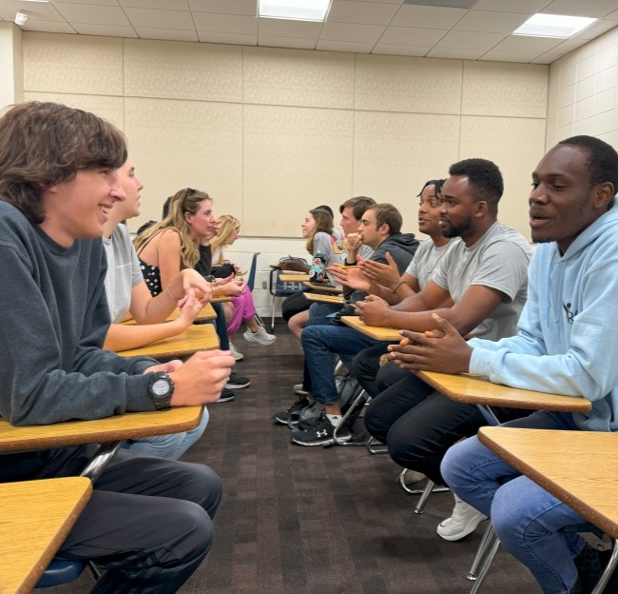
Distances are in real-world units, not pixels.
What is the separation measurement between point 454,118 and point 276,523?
5858 mm

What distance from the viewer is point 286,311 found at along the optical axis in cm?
465

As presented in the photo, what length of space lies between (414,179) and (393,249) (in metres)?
3.74

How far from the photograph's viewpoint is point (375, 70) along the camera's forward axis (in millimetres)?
6508

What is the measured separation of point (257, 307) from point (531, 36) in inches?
171

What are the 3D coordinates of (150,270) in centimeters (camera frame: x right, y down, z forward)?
(-83, -14, 282)

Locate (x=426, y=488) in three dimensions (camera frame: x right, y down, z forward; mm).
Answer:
(486, 792, 2213)

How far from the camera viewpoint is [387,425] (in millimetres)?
2143

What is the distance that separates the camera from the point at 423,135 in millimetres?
6648

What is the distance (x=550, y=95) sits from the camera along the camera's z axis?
22.0ft

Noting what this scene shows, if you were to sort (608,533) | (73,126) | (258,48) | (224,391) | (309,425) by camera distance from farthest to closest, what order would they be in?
(258,48)
(224,391)
(309,425)
(73,126)
(608,533)

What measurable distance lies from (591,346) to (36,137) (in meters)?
1.29

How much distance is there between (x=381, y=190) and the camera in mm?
6676

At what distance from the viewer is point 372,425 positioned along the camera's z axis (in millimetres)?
2180

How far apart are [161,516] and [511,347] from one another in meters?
1.11

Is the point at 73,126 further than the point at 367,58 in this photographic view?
No

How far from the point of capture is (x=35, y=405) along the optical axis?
101cm

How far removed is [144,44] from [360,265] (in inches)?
190

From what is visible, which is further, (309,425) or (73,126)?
(309,425)

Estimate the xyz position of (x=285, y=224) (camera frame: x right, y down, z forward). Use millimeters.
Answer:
(-288, -899, 6617)

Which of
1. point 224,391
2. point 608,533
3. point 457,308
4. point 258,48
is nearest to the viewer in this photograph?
point 608,533

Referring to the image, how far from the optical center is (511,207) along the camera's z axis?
6.85 metres

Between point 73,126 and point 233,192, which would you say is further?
point 233,192
